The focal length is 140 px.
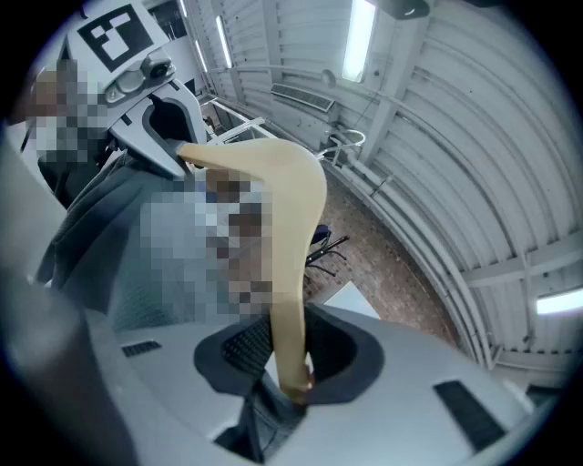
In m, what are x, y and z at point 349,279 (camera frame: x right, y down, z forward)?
(0.597, 0.500, 1.338)

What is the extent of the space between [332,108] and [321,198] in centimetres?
190.4

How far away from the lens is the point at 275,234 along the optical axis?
0.098 metres

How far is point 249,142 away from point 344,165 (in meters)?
1.731

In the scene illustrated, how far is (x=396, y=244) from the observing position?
1.457 m

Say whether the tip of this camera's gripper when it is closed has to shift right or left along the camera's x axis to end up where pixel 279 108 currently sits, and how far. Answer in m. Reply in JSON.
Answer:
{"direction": "left", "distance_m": 0.204}

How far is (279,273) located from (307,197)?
0.059 metres

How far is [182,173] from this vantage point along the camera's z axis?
0.392ft

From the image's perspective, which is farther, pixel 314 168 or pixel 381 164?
pixel 381 164

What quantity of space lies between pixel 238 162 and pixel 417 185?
190.9 cm

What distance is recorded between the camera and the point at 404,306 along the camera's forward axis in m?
1.196

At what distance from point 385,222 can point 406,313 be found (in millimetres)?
1127

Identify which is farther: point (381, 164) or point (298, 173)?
point (381, 164)

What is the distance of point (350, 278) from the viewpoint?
1.343 meters

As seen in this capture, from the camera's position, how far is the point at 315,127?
154.8 cm

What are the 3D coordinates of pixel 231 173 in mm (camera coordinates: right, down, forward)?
(-55, -54, 114)

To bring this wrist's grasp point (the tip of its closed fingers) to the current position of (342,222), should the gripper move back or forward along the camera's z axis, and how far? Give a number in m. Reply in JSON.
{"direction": "forward", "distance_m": 1.462}

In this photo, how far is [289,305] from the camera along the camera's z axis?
3.56 inches

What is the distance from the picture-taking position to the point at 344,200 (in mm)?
1675

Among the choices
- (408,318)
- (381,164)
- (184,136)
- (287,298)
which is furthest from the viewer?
(381,164)

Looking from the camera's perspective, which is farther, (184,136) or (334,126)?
(334,126)

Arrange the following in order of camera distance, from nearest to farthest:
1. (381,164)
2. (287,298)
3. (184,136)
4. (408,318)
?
(287,298)
(184,136)
(408,318)
(381,164)

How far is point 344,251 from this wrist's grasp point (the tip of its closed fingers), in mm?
1468

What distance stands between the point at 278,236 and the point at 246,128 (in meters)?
1.733

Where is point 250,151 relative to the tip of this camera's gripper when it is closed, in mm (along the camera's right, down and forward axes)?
(-31, -126, 4)

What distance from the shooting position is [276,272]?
95 mm

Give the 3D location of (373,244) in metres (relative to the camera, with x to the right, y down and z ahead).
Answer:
(0.940, 0.142, 1.466)
